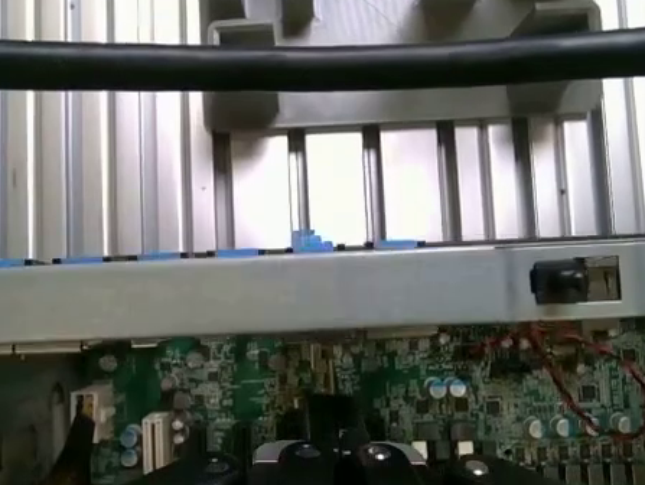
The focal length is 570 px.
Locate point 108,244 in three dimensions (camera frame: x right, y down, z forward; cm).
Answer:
(-11.1, 0.1, 28.8)

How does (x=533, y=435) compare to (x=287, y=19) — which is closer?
(x=533, y=435)

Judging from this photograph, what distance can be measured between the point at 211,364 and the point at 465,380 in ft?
0.397

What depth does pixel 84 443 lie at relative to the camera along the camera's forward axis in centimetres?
20.9

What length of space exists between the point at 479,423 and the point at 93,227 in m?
0.216

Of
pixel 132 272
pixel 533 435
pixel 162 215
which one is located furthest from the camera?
pixel 162 215

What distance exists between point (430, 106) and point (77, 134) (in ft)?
0.613

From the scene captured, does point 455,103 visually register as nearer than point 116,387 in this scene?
No

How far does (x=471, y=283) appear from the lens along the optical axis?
0.124 meters

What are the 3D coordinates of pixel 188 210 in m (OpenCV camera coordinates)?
(-0.070, -0.017, 0.293)

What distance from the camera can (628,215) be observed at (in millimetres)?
306

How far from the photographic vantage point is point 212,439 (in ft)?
0.864

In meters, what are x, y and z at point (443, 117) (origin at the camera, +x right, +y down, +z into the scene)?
(0.063, -0.065, 0.303)

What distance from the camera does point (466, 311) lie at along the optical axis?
123mm

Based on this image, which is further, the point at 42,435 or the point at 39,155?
the point at 39,155

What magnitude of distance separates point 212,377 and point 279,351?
3.4cm

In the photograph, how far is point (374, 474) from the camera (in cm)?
10.5

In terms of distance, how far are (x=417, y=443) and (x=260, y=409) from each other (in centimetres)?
7.4

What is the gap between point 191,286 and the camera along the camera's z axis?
0.120 metres

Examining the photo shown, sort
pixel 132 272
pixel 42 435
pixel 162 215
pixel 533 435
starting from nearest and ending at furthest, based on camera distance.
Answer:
pixel 132 272 → pixel 42 435 → pixel 533 435 → pixel 162 215

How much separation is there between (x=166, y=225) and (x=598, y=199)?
0.741 feet

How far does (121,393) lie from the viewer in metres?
0.264

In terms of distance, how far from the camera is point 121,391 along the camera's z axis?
0.865 ft
